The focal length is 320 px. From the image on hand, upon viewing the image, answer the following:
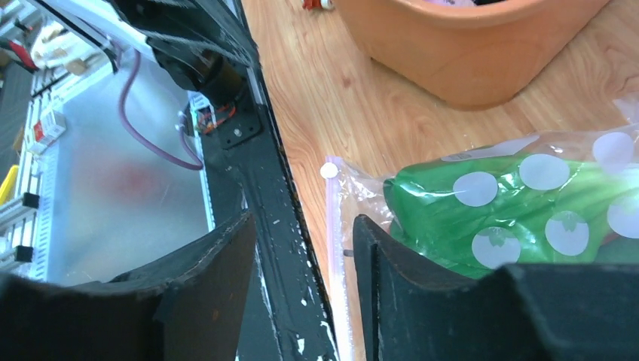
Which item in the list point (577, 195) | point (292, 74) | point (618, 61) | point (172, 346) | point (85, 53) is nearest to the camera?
point (172, 346)

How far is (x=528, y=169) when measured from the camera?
0.202m

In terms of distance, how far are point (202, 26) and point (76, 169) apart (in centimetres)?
63.0

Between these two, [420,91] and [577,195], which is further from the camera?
[420,91]

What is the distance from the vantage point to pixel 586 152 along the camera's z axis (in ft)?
0.663

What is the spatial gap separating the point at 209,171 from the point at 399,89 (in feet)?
0.967

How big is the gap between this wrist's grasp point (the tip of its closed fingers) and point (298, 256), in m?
0.252

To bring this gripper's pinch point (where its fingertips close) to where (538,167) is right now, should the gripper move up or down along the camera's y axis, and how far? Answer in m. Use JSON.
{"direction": "up", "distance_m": 0.025}

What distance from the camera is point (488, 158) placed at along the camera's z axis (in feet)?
0.727

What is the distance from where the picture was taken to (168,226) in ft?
1.583

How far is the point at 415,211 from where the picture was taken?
22.4cm

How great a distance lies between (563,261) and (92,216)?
65.2 centimetres

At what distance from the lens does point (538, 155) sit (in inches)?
8.10

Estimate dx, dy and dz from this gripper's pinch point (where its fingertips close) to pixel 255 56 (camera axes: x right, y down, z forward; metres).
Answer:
(-0.023, -0.076, 0.004)

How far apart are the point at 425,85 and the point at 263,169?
23.5 cm

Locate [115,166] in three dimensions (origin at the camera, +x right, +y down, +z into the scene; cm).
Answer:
(-36.3, -2.2, 58.1)

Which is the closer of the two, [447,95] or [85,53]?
[447,95]

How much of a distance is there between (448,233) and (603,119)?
9.44 inches

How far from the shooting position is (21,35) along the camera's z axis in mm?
848

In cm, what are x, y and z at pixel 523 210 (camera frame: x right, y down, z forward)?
(12.6, 2.0, 19.5)

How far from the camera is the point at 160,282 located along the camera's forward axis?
0.232 feet

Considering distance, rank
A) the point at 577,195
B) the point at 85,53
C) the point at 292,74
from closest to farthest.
the point at 577,195, the point at 292,74, the point at 85,53

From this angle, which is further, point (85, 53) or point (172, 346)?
point (85, 53)

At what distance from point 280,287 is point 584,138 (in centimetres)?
31.8

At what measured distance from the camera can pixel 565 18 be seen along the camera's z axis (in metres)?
0.259

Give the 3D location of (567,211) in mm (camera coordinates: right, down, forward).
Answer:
(149, 20, 190)

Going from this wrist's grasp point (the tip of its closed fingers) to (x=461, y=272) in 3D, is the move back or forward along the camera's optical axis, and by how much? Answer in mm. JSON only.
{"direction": "forward", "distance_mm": 56}
